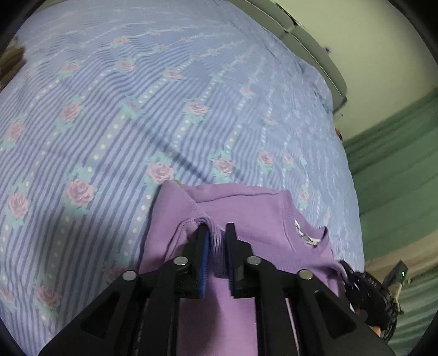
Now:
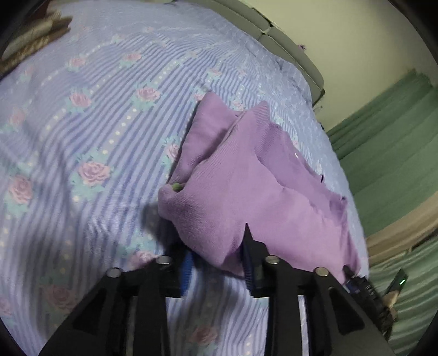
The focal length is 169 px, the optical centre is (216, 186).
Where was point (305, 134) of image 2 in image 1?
[318, 165]
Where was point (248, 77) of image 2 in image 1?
[255, 97]
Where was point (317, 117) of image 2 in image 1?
[337, 125]
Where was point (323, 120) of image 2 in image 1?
[343, 129]
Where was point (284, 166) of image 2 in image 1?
[270, 249]
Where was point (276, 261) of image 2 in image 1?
on the gripper
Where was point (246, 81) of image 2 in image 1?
[251, 104]
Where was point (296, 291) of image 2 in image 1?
on the gripper
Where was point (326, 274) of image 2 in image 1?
on the gripper
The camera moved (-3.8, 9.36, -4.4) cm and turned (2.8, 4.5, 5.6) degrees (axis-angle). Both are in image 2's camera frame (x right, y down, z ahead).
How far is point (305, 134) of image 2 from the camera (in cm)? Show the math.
Same point in image 1: (318, 165)
Lens distortion: too large to triangulate
Depth by eye ≈ 41.9 cm
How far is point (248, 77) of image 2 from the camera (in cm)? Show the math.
Same point in image 1: (255, 97)
Lens distortion: too large to triangulate
Depth by eye ≈ 31.5 cm
